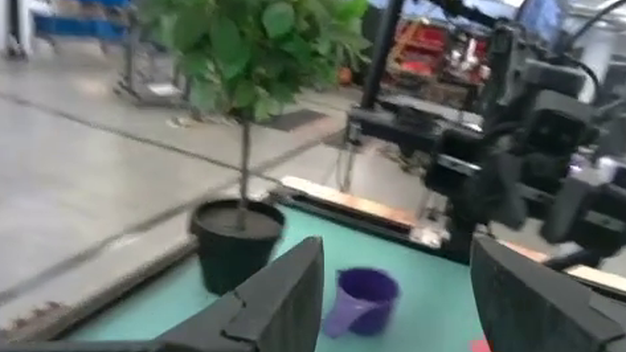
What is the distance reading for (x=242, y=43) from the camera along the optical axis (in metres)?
0.41

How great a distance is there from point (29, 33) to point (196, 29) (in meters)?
6.13

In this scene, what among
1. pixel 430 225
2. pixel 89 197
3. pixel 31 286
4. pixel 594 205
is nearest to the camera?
pixel 594 205

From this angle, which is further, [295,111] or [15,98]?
[295,111]

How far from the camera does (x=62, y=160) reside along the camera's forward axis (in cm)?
309.7

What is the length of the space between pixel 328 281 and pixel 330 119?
5.16 metres

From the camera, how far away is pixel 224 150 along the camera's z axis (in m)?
3.90

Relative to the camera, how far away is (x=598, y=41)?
409.1 cm

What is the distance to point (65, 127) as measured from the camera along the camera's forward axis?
372.7 centimetres

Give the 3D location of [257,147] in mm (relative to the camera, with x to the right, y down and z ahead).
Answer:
(-510, -268, 4139)

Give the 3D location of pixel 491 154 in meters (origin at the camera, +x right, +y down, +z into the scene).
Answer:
(0.158, -0.019, 0.364)

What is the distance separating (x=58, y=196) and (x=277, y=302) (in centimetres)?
293.3

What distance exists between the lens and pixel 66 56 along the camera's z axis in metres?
6.12

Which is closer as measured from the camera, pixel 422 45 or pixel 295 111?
pixel 422 45

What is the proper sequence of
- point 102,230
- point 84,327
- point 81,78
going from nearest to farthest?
point 84,327
point 102,230
point 81,78

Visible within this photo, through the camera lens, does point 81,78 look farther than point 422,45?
Yes

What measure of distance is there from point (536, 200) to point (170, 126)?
4.26 m

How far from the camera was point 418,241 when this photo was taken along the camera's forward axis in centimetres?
77.2

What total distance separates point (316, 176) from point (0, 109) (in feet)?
8.86

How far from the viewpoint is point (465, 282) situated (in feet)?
2.24

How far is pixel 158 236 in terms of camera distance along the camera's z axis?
2.38 m

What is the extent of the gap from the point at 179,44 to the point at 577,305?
389mm

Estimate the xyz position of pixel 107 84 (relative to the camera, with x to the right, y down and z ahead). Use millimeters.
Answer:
(-2420, -1095, 5385)
